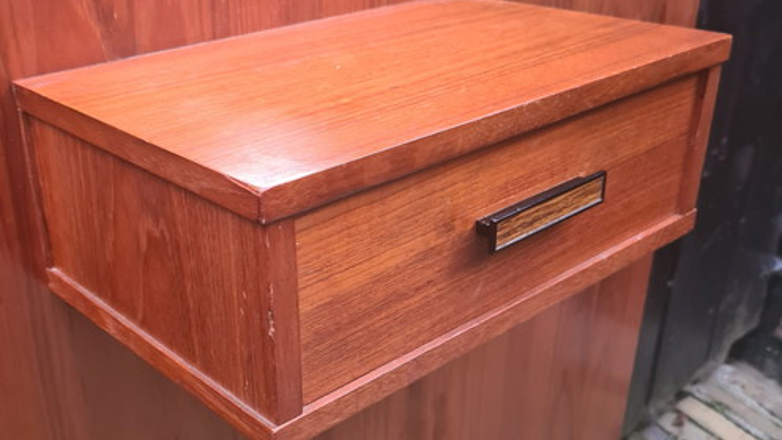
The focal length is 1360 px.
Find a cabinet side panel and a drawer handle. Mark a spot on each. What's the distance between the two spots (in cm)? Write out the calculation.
Cabinet side panel: at (169, 267), depth ≈ 85.8 cm
Drawer handle: at (541, 212), depth ≈ 93.5 cm
Offset across the image ≈ 25.0 cm
Depth offset = 93.5 - 85.8 = 7.7 cm
Distance = √(offset across the image² + depth offset²) = √(25.0² + 7.7²) = 26.2 cm
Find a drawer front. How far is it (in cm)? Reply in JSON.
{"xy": [458, 267], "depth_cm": 90.1}
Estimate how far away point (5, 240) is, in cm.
97.0
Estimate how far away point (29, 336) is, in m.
1.01
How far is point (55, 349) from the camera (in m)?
1.03
